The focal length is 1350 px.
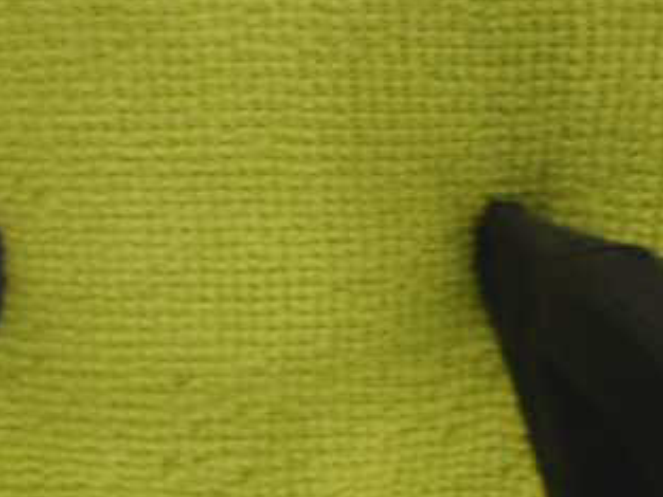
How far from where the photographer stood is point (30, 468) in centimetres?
16.1

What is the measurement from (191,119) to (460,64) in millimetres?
31

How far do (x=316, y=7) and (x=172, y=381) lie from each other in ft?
0.154

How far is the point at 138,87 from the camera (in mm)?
150

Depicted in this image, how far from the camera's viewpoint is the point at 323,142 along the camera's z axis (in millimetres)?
153

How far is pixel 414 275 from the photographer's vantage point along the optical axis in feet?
0.515

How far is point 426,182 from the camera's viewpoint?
0.154 meters

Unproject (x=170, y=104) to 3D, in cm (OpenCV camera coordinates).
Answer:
(-1.8, -1.6, 15.1)

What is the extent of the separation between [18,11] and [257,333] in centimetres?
4.6

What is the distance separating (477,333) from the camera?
0.523 ft

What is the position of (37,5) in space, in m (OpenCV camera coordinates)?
(-0.033, -0.027, 0.148)

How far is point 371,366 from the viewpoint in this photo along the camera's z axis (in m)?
0.159

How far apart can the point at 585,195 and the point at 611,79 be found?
0.014 m

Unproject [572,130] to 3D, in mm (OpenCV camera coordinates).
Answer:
(27, -14, 154)

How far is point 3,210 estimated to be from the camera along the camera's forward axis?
0.154 m

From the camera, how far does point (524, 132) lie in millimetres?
154

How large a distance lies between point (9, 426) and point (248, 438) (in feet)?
0.094
